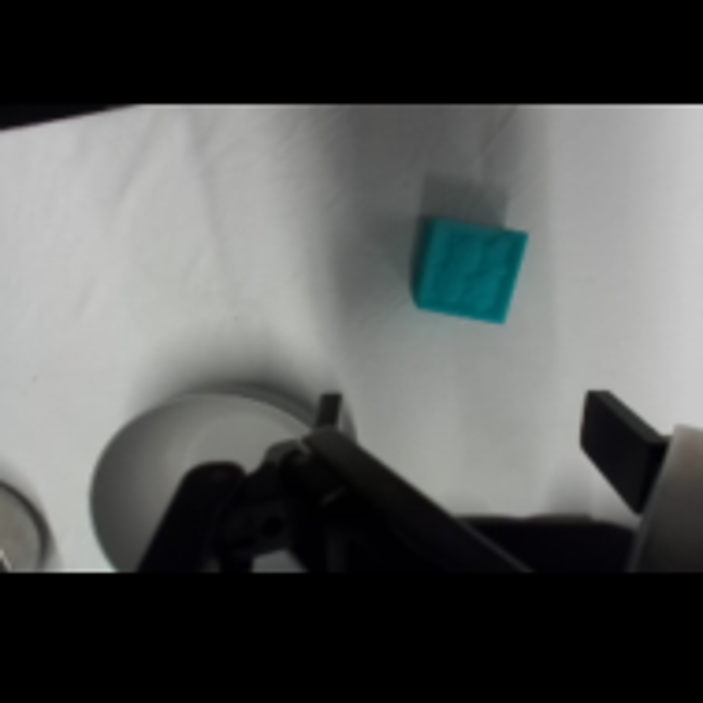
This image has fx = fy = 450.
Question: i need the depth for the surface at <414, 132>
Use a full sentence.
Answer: Seen from the camera, the surface at <414, 132> lies at a depth of 0.288 metres.

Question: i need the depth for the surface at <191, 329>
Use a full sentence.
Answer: Seen from the camera, the surface at <191, 329> lies at a depth of 0.330 metres.

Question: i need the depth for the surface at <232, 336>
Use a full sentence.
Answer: Seen from the camera, the surface at <232, 336> lies at a depth of 0.330 metres.

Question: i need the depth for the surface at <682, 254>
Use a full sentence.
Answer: Seen from the camera, the surface at <682, 254> lies at a depth of 0.299 metres.

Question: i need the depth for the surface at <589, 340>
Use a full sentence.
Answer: Seen from the camera, the surface at <589, 340> lies at a depth of 0.318 metres.

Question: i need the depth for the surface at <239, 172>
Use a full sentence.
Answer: Seen from the camera, the surface at <239, 172> lies at a depth of 0.300 metres.

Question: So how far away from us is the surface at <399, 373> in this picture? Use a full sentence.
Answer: The range from the camera to the surface at <399, 373> is 0.332 metres.

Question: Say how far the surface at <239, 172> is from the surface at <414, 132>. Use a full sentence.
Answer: The distance of the surface at <239, 172> from the surface at <414, 132> is about 0.118 metres.

